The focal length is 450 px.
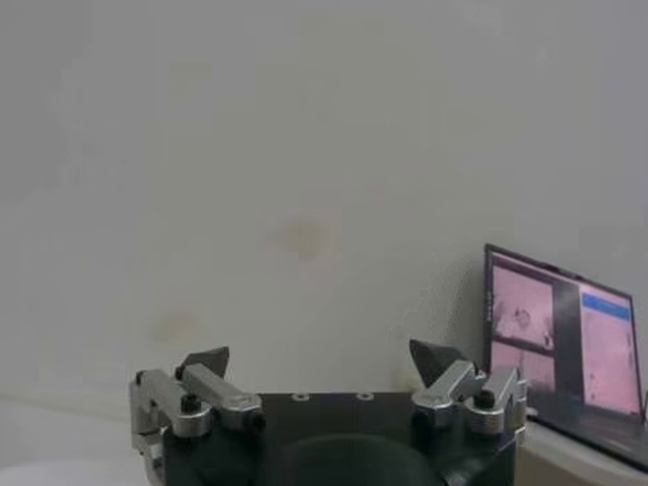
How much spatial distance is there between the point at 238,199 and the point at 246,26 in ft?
0.91

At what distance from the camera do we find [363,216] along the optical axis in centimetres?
75.5

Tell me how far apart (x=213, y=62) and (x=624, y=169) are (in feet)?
2.80

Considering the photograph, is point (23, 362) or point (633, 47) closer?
point (23, 362)

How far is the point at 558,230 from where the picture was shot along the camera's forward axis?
0.89 metres

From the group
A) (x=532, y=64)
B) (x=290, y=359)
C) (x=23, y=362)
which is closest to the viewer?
(x=23, y=362)

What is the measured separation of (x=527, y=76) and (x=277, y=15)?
0.50m

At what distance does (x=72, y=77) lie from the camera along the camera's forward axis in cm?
62.4

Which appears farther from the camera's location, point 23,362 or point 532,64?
point 532,64

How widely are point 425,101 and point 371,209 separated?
0.739 ft

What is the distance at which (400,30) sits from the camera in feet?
2.61

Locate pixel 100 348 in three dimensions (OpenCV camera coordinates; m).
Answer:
(-0.313, 0.149, 0.604)

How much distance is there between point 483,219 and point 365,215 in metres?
0.24

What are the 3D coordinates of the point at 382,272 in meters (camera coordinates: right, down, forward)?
(0.099, 0.050, 0.761)

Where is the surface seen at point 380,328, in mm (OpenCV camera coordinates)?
(93, 144, 752)

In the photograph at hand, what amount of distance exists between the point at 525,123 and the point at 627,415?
0.56 m

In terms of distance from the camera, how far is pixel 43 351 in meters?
0.58

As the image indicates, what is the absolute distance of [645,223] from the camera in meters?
0.97

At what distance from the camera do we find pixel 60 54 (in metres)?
0.62

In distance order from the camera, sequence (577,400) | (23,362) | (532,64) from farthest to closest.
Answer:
1. (532,64)
2. (577,400)
3. (23,362)

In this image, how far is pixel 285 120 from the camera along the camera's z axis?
71.7 centimetres

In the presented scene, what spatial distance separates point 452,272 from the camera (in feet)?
2.65

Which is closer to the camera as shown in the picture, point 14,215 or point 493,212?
point 14,215
